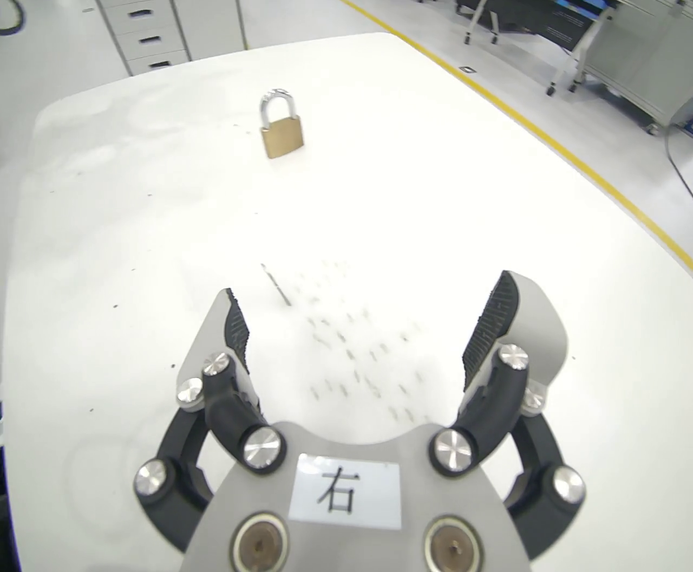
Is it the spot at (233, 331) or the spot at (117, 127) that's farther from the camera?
The spot at (117, 127) is the farther one.
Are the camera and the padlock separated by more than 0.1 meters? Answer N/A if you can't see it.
Yes.
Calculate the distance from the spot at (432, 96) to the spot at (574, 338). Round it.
0.36 meters
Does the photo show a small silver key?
No.
